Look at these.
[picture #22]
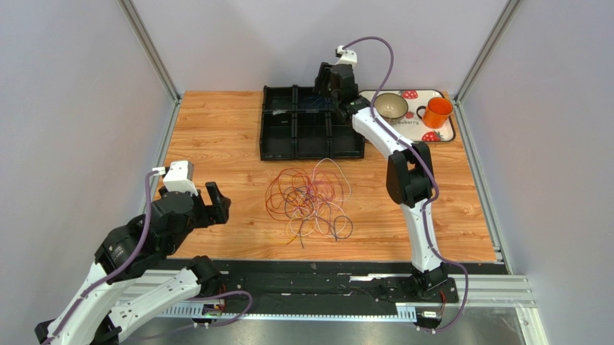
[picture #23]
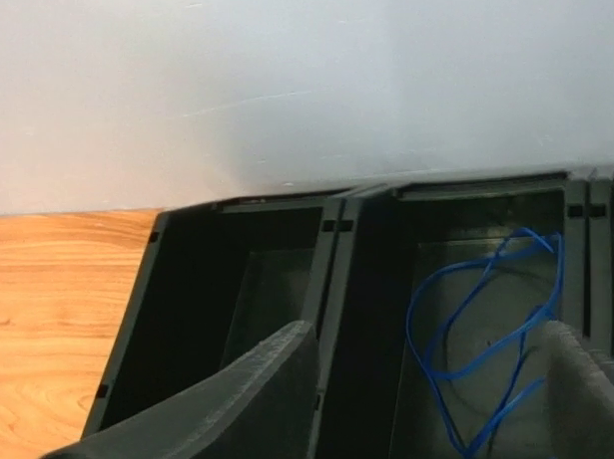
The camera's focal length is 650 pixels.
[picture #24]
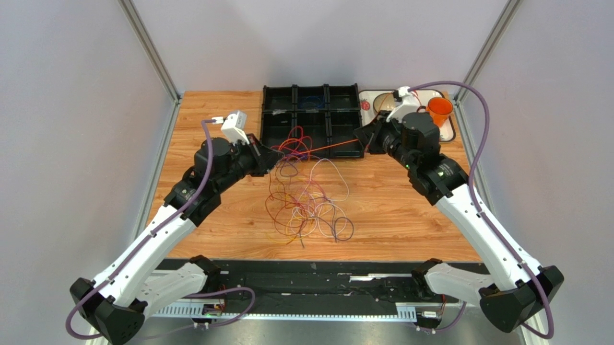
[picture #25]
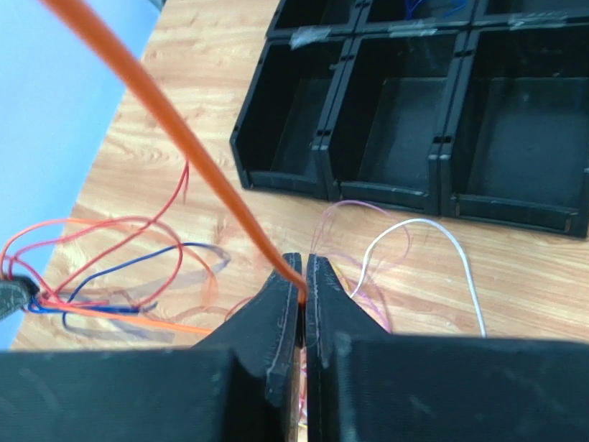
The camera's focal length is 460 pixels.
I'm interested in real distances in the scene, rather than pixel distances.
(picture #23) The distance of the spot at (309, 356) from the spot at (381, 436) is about 8.2 inches.
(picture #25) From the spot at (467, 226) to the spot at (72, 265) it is 23.3 inches.
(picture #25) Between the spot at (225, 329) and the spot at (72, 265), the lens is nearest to the spot at (225, 329).
